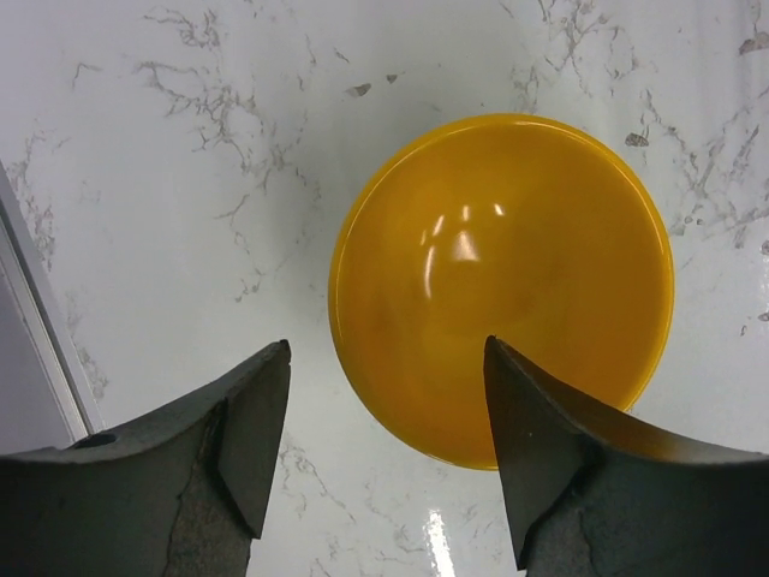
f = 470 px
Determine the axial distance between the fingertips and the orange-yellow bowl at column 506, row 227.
2.2 in
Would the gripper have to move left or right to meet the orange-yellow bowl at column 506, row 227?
Right
